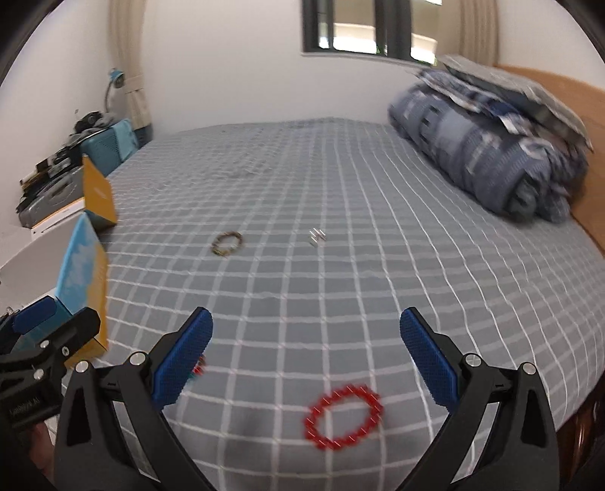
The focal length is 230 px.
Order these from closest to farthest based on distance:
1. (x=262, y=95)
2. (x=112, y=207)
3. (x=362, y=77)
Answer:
(x=112, y=207) → (x=362, y=77) → (x=262, y=95)

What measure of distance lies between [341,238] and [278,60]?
1075 millimetres

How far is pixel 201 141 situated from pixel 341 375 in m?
1.148

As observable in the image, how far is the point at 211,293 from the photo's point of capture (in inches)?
11.79

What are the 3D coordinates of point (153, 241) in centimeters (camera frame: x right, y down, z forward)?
(-31.2, -0.8, 39.3)

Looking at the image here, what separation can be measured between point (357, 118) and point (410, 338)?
124.4 centimetres

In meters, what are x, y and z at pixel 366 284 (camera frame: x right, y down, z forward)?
(0.080, 0.054, 0.314)

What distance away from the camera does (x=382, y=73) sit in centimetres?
90.6

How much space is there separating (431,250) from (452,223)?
0.133 m

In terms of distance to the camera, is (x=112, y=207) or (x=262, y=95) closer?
(x=112, y=207)

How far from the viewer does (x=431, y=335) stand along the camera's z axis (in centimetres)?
8.2

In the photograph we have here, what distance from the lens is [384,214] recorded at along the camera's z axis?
46.8cm

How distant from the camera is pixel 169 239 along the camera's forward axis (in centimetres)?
40.2

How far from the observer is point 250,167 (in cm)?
72.7

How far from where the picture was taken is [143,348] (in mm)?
221

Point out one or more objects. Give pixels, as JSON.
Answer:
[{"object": "brown bead bracelet", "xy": [227, 244]}, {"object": "red bead bracelet", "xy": [343, 416]}]

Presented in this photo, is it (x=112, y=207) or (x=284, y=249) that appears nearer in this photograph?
(x=284, y=249)

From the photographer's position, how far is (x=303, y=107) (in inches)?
41.89
